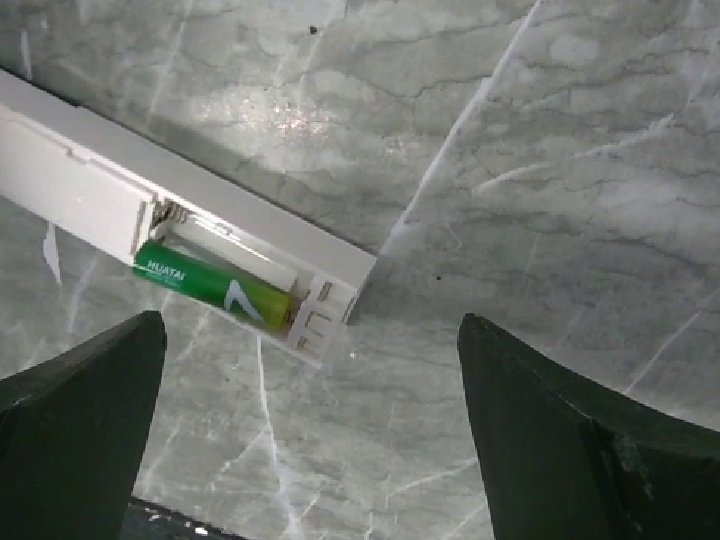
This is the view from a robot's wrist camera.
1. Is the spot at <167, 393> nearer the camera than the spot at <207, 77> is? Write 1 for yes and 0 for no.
0
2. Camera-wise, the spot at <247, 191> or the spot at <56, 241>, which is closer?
The spot at <247, 191>.
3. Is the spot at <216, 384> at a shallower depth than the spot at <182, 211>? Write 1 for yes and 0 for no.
0
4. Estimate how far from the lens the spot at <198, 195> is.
About 15cm.
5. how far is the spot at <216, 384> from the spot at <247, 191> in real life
About 8cm.
